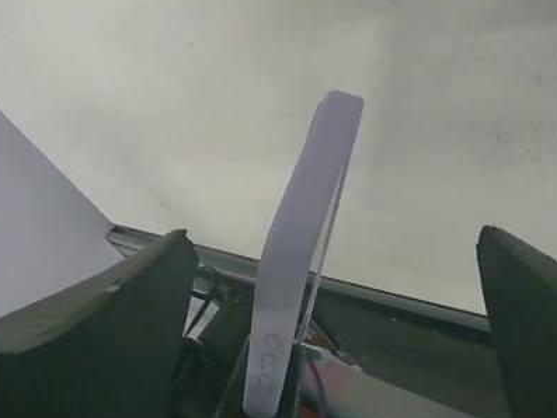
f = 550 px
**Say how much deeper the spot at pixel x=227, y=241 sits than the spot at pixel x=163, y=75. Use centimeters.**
17.2

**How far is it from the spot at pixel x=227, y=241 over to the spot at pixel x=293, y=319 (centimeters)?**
36.7

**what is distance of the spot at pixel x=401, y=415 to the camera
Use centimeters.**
60.3

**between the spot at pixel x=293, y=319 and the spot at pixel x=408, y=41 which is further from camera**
spot at pixel x=408, y=41

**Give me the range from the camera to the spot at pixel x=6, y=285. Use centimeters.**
73.2

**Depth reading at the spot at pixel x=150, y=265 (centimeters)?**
11.9

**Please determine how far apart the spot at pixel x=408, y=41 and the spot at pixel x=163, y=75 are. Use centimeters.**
18.3

